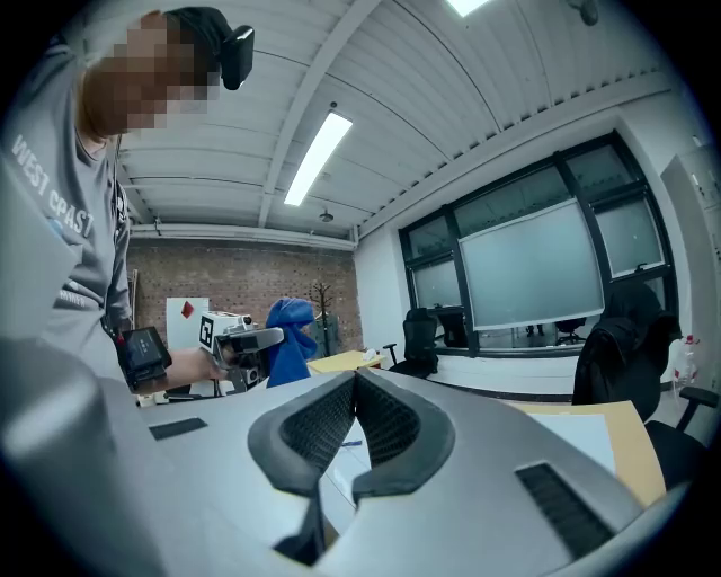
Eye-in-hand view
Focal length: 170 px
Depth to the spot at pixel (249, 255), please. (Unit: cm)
256.7 centimetres

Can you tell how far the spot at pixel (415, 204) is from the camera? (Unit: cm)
239.4 centimetres

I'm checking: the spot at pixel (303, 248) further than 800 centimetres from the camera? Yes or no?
no

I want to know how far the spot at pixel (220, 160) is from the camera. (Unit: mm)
1300 millimetres

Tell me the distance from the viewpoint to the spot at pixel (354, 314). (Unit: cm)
351.8 centimetres

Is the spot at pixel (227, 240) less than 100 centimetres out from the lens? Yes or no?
no

